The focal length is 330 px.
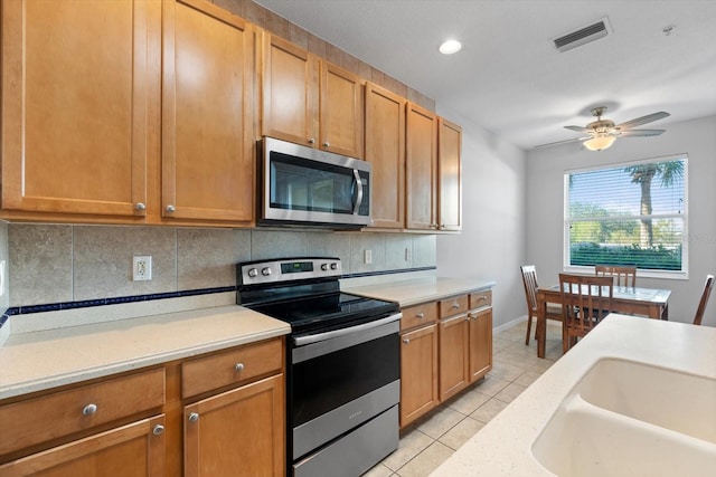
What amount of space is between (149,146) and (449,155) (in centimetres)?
233

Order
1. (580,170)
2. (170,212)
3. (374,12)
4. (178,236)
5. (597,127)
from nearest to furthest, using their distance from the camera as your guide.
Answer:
(170,212) < (178,236) < (374,12) < (597,127) < (580,170)

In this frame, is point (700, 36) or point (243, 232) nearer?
point (243, 232)

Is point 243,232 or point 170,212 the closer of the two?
point 170,212

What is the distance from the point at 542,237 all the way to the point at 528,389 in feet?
16.0

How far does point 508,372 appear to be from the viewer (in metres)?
3.15

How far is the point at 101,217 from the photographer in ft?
4.07

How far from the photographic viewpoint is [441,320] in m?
2.33

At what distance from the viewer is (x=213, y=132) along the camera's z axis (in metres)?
1.52

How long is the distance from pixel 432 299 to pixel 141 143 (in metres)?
1.83

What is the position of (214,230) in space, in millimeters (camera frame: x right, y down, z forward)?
(-782, -43, 1795)

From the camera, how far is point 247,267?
72.9 inches

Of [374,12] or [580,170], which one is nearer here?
[374,12]

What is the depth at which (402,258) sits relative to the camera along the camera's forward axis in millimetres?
2967

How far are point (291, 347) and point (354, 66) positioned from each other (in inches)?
85.1

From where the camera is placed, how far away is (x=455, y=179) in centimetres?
301

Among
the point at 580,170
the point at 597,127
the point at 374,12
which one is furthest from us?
the point at 580,170

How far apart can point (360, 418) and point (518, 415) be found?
1.23 meters

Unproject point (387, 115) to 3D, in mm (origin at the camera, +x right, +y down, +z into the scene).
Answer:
(214, -887, 2379)

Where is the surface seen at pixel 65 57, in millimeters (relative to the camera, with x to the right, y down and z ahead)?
(-1032, -639, 1164)

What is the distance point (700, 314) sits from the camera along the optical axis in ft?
9.55

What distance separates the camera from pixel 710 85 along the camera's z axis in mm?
2973

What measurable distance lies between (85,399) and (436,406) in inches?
81.0
